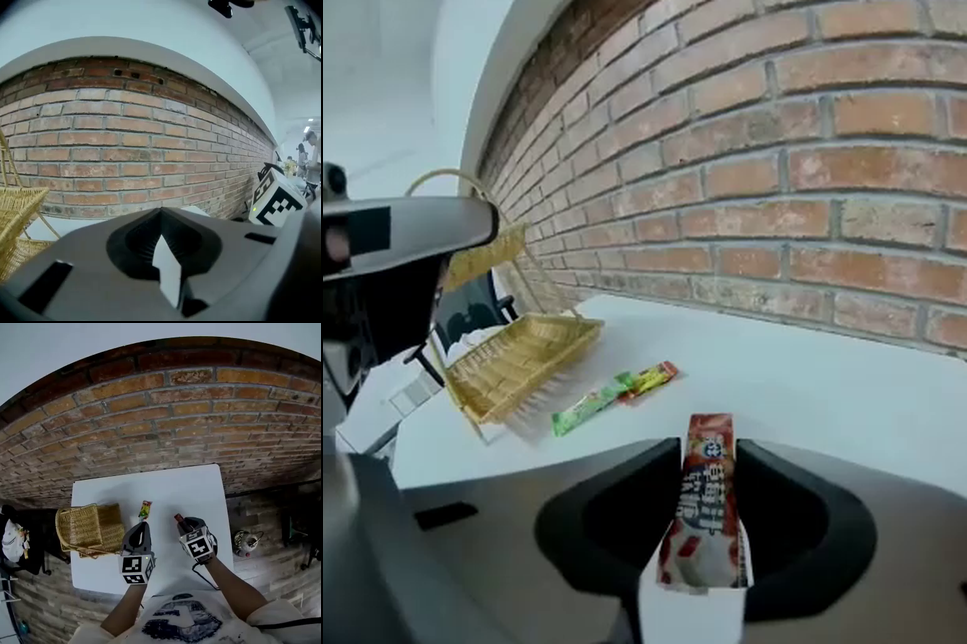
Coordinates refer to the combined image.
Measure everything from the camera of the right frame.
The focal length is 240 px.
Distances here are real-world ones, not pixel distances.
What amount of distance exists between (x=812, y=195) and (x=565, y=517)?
0.332m

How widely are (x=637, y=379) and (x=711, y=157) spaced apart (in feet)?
1.045

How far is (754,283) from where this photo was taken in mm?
331

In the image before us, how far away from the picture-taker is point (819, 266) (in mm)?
245

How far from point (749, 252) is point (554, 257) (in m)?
0.744

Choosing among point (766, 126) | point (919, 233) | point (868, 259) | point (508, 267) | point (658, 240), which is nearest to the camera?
point (919, 233)

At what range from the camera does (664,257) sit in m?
0.452

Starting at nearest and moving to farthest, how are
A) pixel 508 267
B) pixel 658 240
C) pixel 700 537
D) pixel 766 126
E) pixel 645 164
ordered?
1. pixel 700 537
2. pixel 766 126
3. pixel 645 164
4. pixel 658 240
5. pixel 508 267

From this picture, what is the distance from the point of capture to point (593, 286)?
0.734 m

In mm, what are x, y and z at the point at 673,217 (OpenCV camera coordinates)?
(41, -179, 390)

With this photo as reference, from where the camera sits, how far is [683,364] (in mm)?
322

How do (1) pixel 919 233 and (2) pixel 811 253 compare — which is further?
(2) pixel 811 253

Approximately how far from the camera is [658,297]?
1.724 feet

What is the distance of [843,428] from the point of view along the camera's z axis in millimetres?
159

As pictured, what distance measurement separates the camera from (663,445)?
0.096 metres

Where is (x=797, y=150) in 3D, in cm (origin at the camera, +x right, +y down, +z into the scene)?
(16.2, -20.2, 20.2)

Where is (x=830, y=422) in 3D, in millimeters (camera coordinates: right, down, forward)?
(169, 98, 170)

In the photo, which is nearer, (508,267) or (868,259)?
(868,259)

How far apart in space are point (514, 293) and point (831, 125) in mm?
1991

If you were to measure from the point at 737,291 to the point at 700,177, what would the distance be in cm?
18.5

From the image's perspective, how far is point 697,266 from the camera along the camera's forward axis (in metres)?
0.400

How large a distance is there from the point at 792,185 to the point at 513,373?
0.495m

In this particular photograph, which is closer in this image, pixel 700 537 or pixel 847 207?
pixel 700 537
